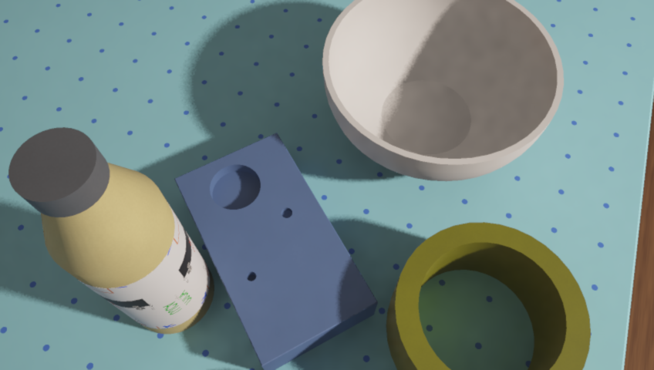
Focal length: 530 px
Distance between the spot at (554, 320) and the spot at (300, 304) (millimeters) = 139
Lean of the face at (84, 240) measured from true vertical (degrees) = 21
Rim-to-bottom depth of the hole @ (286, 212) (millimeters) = 4
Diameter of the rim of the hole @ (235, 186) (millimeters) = 32
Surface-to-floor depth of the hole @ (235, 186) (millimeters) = 9
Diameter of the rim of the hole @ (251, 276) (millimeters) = 6
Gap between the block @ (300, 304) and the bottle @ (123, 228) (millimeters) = 5
